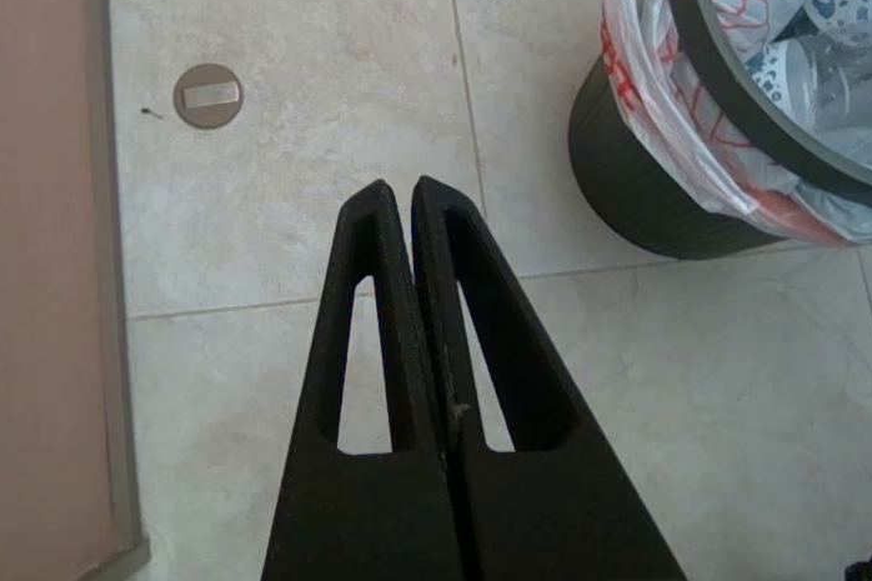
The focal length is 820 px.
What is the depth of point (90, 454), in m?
0.542
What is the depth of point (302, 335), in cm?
65.8
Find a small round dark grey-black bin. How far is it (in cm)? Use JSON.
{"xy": [640, 199], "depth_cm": 58.6}
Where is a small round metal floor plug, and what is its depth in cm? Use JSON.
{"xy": [206, 99], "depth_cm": 70.2}
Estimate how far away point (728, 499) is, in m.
0.630
